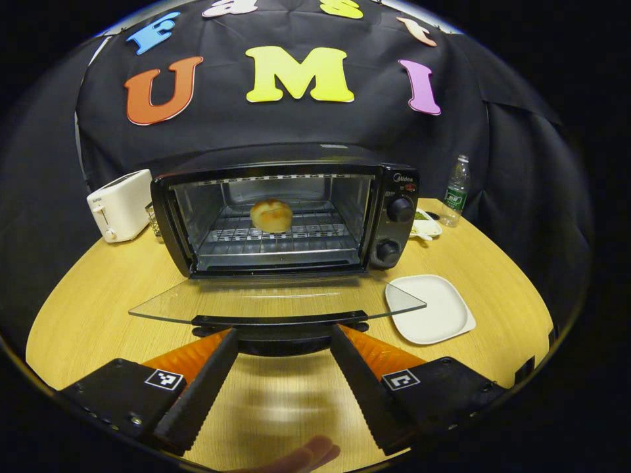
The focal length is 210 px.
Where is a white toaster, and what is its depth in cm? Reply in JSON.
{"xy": [119, 201], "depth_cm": 37.9}
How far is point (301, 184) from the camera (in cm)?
44.2
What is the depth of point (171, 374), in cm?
6.6
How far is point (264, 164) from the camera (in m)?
0.213
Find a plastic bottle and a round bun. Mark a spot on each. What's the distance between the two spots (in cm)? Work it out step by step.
Plastic bottle: at (461, 178), depth ≈ 35.8 cm
Round bun: at (271, 214), depth ≈ 31.7 cm
Offset in the image plane ≈ 46.6 cm
Depth offset = 35.8 − 31.7 = 4.1 cm
Total distance = √(offset in the image plane² + depth offset²) = √(46.6² + 4.1²) = 46.8 cm
